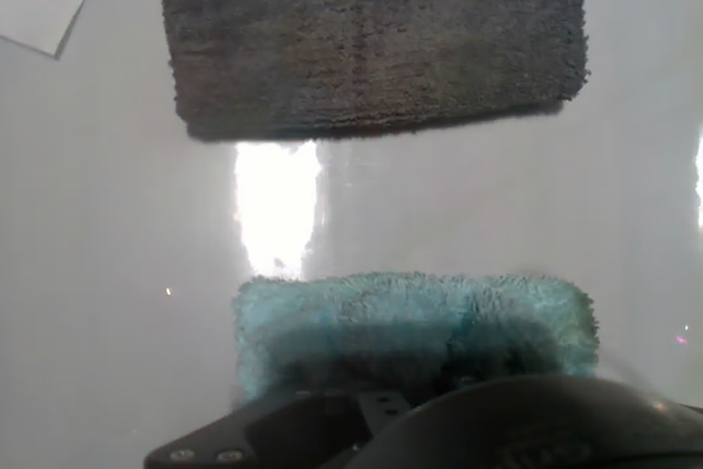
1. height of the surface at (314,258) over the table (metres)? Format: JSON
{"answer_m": 0.000}
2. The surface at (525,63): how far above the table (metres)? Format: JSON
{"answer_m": 0.036}
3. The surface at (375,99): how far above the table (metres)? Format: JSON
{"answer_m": 0.032}
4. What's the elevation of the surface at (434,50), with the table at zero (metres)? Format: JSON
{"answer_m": 0.035}
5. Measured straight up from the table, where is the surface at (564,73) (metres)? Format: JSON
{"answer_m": 0.034}
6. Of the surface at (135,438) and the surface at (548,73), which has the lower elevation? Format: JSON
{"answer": "surface at (135,438)"}
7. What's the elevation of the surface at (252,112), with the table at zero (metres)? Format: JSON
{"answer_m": 0.031}
